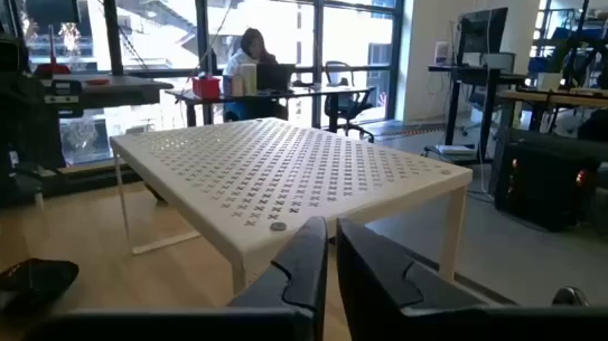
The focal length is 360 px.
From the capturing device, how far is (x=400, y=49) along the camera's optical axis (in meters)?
4.77

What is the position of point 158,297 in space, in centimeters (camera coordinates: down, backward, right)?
(13.6, -38.3, -15.5)

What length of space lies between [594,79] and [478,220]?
1358 millimetres

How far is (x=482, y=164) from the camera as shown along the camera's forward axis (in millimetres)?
3559

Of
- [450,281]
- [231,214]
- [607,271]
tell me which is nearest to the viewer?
[231,214]

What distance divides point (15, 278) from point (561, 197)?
9.138 ft

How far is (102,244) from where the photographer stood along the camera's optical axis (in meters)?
0.48

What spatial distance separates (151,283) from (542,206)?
2.71 meters

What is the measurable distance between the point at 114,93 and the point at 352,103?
3484 mm

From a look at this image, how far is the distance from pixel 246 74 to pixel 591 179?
2.44m

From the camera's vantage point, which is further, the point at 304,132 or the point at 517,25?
the point at 517,25

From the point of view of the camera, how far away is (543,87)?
2.45 metres

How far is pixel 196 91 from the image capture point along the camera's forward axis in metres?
2.47

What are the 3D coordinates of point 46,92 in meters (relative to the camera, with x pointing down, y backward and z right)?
(-0.110, -0.496, -0.360)

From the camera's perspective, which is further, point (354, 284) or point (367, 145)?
point (367, 145)

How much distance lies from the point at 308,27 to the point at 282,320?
13.999ft

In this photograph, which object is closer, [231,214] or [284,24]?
[231,214]

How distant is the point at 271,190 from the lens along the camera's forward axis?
0.864ft

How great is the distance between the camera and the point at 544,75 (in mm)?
2432

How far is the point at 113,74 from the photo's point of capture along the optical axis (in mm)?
1515

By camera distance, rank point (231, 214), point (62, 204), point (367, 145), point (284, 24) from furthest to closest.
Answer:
point (284, 24) > point (62, 204) > point (367, 145) > point (231, 214)

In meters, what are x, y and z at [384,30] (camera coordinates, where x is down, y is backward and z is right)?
(-1.804, -4.650, 1.039)

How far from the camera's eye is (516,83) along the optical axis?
2825 mm
